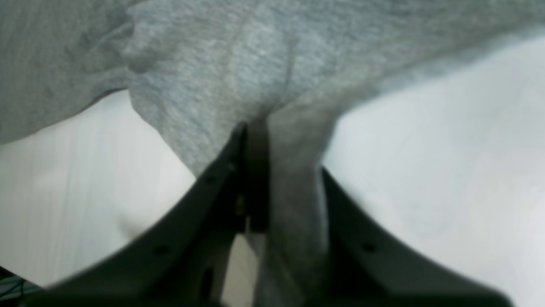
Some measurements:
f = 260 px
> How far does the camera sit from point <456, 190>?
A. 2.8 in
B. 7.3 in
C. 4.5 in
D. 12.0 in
C
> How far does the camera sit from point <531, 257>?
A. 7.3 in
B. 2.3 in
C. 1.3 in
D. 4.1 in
D
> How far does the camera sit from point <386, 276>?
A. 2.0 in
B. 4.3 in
A
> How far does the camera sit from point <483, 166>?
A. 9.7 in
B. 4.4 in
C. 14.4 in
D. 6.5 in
B
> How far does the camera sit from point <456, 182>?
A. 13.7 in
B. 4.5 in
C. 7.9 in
B
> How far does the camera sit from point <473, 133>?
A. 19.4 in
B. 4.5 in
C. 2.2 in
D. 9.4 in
B
